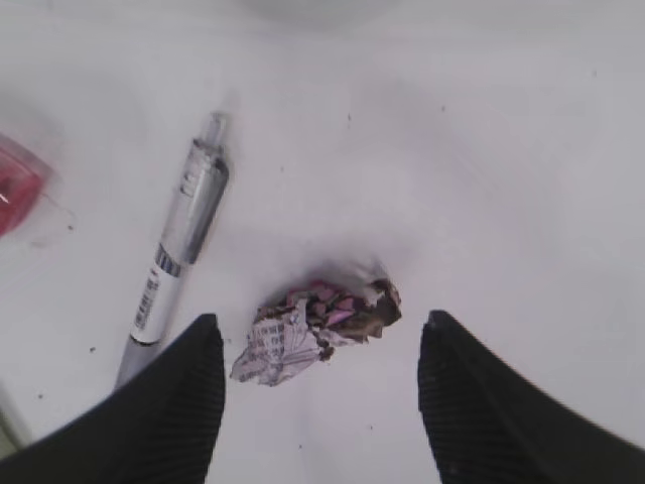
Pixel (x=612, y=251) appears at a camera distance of 20 cm.
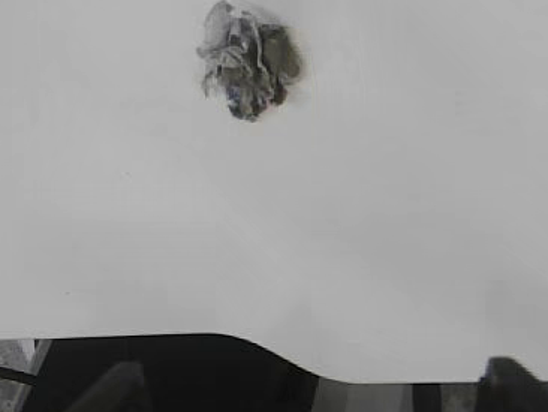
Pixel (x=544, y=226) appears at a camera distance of 27 cm.
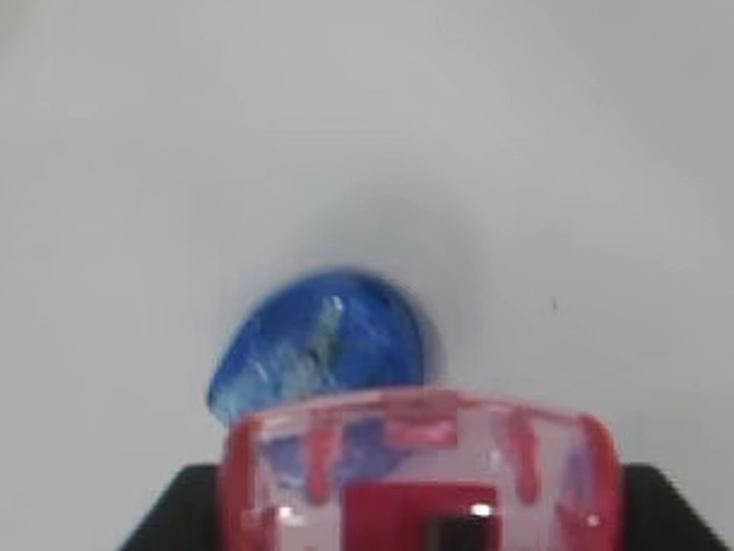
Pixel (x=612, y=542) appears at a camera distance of 10 cm.
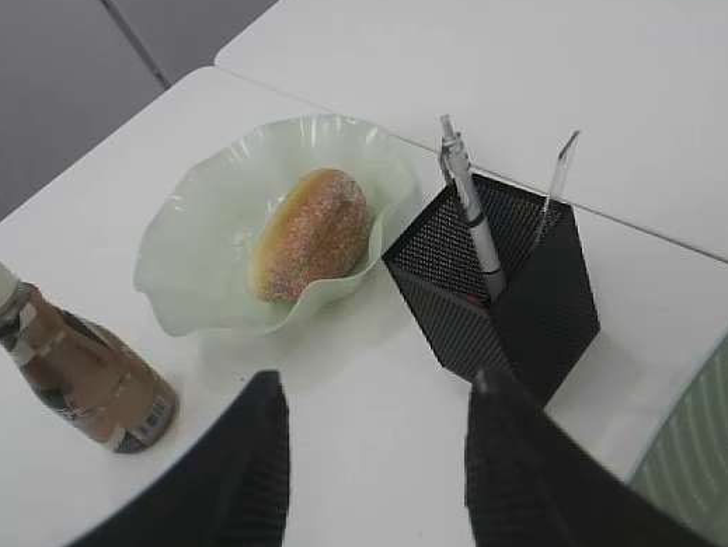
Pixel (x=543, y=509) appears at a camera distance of 8 cm.
